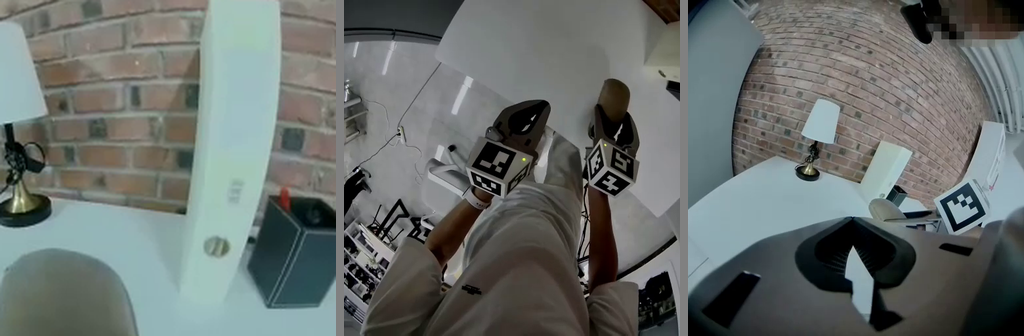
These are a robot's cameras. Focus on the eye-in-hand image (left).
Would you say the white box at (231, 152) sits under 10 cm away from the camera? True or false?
false

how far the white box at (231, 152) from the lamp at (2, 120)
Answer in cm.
33.9 cm

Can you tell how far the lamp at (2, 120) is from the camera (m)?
0.338 m

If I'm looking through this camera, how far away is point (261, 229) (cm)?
36.8 cm

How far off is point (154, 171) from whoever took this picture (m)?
0.534 m

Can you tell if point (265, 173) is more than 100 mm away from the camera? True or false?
true

